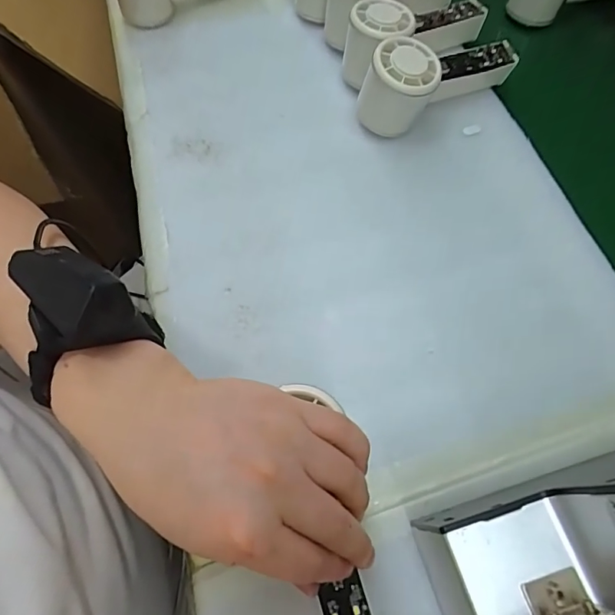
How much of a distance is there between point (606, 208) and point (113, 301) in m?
1.225

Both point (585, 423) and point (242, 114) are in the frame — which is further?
point (242, 114)

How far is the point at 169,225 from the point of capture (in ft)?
1.254

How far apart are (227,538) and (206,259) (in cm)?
23.2

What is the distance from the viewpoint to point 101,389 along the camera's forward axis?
222 millimetres

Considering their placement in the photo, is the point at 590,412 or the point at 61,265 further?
the point at 590,412

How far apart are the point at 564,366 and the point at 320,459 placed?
20.0 cm

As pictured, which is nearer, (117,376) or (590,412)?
(117,376)

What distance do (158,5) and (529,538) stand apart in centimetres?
57.9

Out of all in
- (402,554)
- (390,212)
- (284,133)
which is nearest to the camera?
(402,554)

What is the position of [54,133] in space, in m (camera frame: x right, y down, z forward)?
(-0.282, -0.193, 0.505)

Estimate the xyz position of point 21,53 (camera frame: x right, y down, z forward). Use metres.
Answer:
(-0.274, -0.244, 0.435)

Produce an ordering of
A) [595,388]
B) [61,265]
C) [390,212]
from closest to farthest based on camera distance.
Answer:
[61,265] → [595,388] → [390,212]

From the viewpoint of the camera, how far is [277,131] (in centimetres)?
42.6

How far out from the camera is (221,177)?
41.1 cm

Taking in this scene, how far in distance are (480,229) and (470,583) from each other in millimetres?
262

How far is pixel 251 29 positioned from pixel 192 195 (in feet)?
0.755

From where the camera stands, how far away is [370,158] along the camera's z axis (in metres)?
0.412

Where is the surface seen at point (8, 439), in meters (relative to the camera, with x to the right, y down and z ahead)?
(-0.171, 0.075, 0.259)

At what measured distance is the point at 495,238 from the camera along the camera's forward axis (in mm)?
366

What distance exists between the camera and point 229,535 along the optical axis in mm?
183

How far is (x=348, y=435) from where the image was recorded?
231mm

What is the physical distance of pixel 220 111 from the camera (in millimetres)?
440
